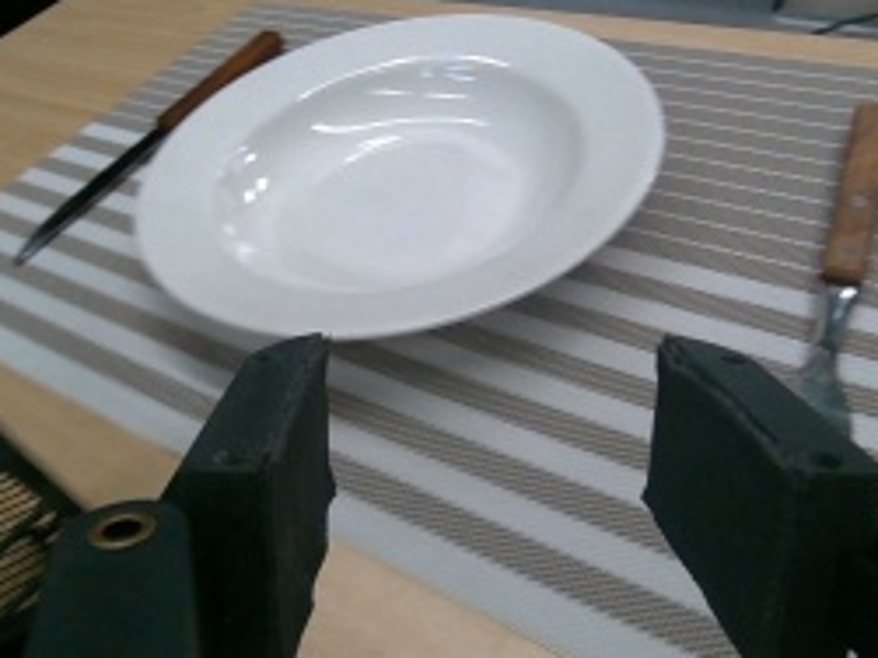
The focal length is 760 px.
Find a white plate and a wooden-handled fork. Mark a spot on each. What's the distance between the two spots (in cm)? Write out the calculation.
White plate: at (404, 173), depth ≈ 34.0 cm
Wooden-handled fork: at (848, 211), depth ≈ 27.0 cm
Offset across the image ≈ 16.3 cm
Depth offset = 34.0 - 27.0 = 7.0 cm
Straight-line distance = √(offset across the image² + depth offset²) = √(16.3² + 7.0²) = 17.7 cm
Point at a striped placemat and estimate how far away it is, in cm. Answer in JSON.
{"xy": [736, 211], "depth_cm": 29.6}
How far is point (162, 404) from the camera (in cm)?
28.3
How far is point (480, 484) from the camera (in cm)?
23.5
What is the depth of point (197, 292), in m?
0.266
